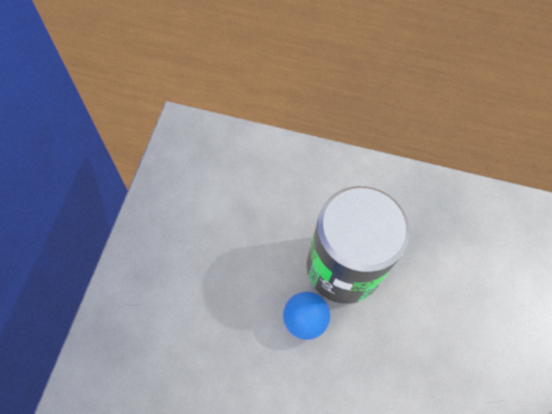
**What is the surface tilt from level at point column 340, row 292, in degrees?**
90

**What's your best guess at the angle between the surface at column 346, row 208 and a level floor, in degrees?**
0

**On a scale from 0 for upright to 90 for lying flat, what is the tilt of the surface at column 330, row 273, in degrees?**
0

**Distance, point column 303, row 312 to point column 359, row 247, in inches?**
3.4

